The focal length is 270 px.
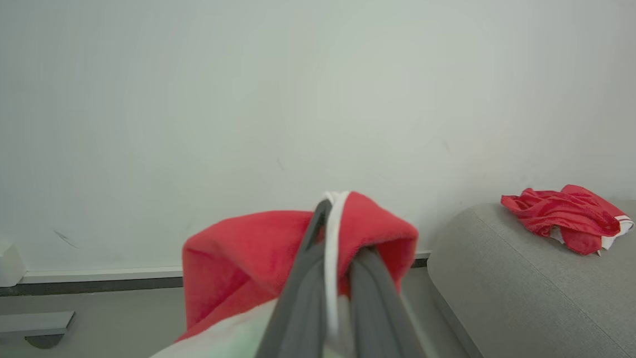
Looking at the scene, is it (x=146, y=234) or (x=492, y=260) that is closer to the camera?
(x=492, y=260)

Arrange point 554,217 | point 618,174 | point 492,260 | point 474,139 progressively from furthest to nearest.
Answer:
point 618,174
point 474,139
point 492,260
point 554,217

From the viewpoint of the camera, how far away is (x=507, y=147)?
0.747 m

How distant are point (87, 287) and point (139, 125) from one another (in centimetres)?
45.5

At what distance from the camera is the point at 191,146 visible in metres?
0.577

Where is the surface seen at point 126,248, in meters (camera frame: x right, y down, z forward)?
(-0.457, 0.165, 0.654)

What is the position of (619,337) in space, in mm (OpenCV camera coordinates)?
(446, 234, 350)

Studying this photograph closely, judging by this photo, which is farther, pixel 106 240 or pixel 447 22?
pixel 106 240

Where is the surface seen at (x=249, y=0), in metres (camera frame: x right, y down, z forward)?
(-0.118, -0.310, 0.479)

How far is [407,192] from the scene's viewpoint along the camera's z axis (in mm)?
749

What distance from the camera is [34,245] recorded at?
605mm

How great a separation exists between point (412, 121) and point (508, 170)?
0.387 metres

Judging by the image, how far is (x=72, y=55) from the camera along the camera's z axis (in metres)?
0.465

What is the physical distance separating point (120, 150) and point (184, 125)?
13.7 centimetres

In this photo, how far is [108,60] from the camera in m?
0.480

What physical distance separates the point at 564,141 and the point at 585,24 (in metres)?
0.326

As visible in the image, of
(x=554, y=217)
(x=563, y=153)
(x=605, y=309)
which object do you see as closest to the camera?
(x=605, y=309)

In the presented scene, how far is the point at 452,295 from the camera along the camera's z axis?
63.5cm

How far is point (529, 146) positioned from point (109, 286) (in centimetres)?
120.3

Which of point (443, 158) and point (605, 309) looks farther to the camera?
point (443, 158)

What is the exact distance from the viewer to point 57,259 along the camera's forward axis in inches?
24.85

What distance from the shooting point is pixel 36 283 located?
0.631 metres

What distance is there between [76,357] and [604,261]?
3.468 feet
